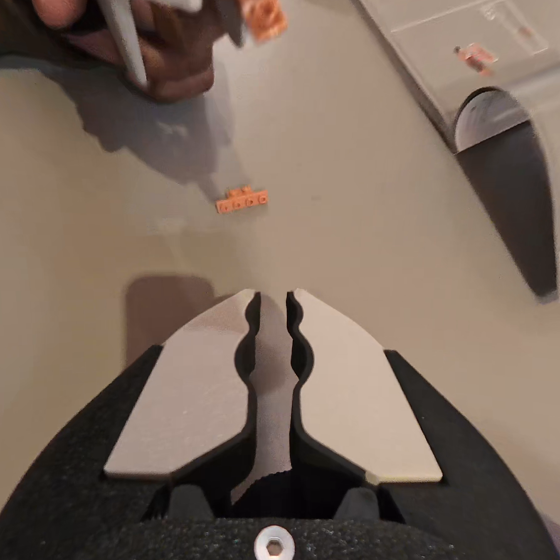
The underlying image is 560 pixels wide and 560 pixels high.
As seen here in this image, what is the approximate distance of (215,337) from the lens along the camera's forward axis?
0.097 m

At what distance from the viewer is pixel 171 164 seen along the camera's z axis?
8.45 inches

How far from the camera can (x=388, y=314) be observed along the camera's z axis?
0.678 ft

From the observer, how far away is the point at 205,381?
3.19 inches

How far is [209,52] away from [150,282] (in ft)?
0.404

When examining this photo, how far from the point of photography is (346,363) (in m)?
0.089

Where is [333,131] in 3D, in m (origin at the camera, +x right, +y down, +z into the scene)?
(0.035, -0.098, 0.241)

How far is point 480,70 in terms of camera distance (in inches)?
10.54

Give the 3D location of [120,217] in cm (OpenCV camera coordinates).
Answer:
(-9.4, -3.5, 19.9)

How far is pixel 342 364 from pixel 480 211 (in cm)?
20.5

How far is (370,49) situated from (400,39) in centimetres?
2.3

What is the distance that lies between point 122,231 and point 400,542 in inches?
7.76

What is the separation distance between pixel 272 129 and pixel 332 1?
122 mm

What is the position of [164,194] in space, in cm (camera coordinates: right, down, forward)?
(-7.0, -5.0, 20.8)

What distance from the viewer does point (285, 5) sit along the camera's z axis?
0.266m

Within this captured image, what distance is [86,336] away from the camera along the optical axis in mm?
175

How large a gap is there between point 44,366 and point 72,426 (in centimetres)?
12.8

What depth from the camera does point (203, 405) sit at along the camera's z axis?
2.91 inches
